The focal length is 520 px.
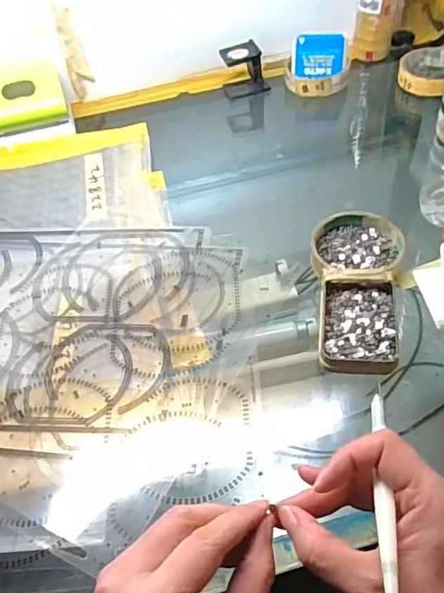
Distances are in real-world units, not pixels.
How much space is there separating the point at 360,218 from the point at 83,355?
0.287 meters

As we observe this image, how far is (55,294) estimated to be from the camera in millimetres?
483

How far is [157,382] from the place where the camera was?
399 millimetres

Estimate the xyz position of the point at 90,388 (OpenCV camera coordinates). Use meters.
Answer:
(-0.103, 0.073, 0.403)

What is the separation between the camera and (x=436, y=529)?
0.223 metres

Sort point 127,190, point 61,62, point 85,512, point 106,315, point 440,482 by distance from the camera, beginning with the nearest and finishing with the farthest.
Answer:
point 440,482, point 85,512, point 106,315, point 127,190, point 61,62

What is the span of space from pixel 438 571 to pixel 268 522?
8.2 cm

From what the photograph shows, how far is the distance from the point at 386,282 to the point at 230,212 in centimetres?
44.3

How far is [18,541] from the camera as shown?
12.97 inches

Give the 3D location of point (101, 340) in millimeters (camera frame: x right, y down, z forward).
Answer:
(-101, 38, 438)

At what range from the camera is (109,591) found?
0.211 metres

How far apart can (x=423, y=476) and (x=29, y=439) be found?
279 millimetres

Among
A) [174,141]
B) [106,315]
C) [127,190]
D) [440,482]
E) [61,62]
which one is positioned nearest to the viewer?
[440,482]

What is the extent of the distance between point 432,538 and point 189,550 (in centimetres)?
11.2

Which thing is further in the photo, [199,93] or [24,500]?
[199,93]

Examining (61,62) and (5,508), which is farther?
(61,62)

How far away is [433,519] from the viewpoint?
224 mm

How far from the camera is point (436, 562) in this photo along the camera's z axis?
21.9 centimetres

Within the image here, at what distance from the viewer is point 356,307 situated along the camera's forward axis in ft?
1.437

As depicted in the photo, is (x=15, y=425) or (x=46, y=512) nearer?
(x=46, y=512)

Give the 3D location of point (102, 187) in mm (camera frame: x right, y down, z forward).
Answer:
(-130, -116, 588)

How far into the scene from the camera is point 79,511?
1.101 ft
